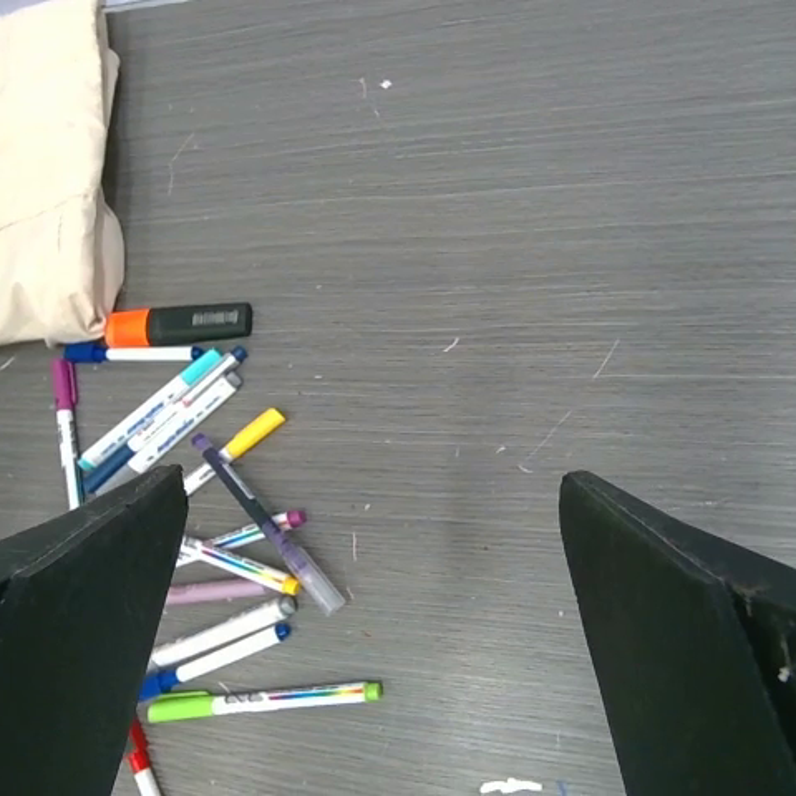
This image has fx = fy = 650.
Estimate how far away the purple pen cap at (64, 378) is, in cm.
48.1
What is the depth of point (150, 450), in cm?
43.1
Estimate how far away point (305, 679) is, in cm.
37.5
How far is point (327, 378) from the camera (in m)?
0.422
